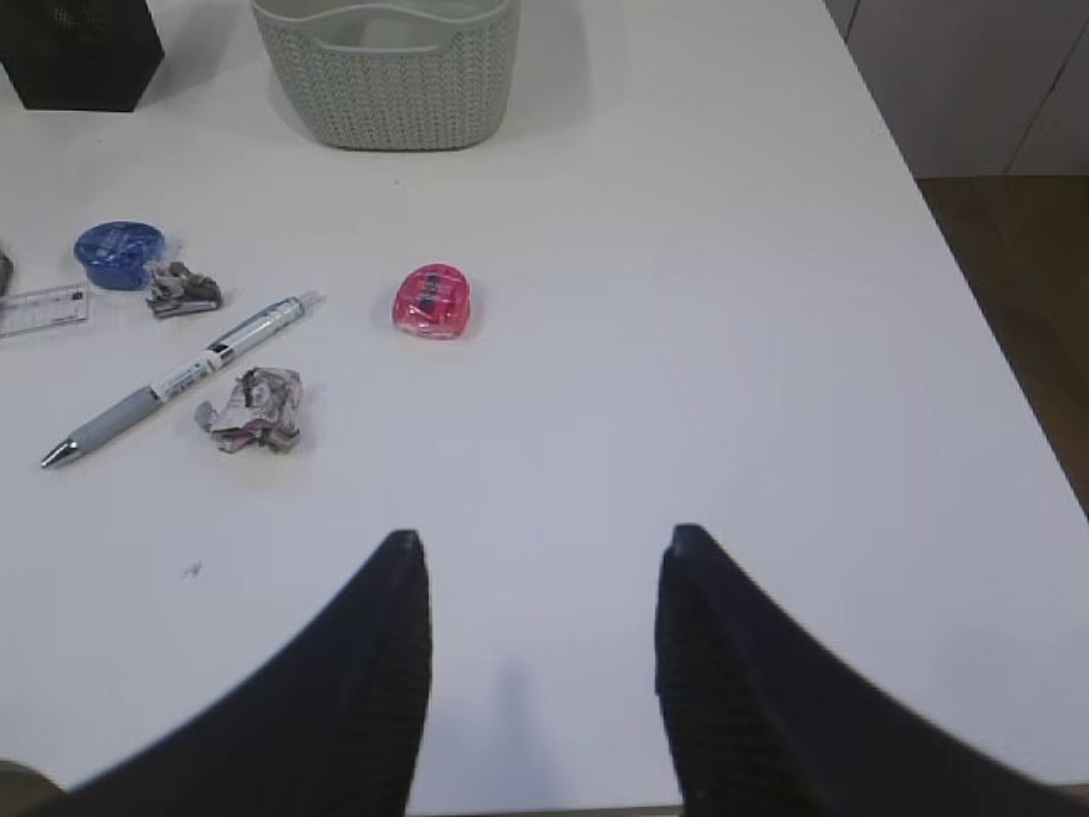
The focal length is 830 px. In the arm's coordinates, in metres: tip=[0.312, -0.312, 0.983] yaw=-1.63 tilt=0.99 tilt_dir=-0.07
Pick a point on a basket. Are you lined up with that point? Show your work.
Basket: at (410, 75)
Spot straight below the gripper: (520, 769)
Gap right in the image: about -0.062 m
Gap up in the image: about 0.355 m
Image right, in the arm's axes = (cos(yaw), sin(yaw)) = (cos(-1.63), sin(-1.63)) = (-0.059, -0.998)
Image up, in the arm's axes = (-sin(yaw), cos(yaw)) = (0.998, -0.059)
Move = gap right * image right + gap up * image up = -0.062 * (-0.059, -0.998) + 0.355 * (0.998, -0.059) = (0.358, 0.041) m
New position = tip + move = (0.312, -0.312) + (0.358, 0.041) = (0.670, -0.271) m
Distance to move = sqrt(0.358^2 + 0.041^2) = 0.360 m
Lined up (within 0.02 m)? 0.360 >= 0.02, so no
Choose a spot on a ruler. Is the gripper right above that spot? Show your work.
Ruler: at (55, 307)
Spot straight below the gripper: (520, 769)
Gap right in the image: about -0.237 m
Gap up in the image: about 0.221 m
Image right, in the arm's axes = (cos(yaw), sin(yaw)) = (cos(-1.63), sin(-1.63)) = (-0.059, -0.998)
Image up, in the arm's axes = (-sin(yaw), cos(yaw)) = (0.998, -0.059)
Move = gap right * image right + gap up * image up = -0.237 * (-0.059, -0.998) + 0.221 * (0.998, -0.059) = (0.235, 0.223) m
New position = tip + move = (0.312, -0.312) + (0.235, 0.223) = (0.547, -0.089) m
Distance to move = sqrt(0.235^2 + 0.223^2) = 0.324 m
Lined up (within 0.02 m)? 0.324 >= 0.02, so no
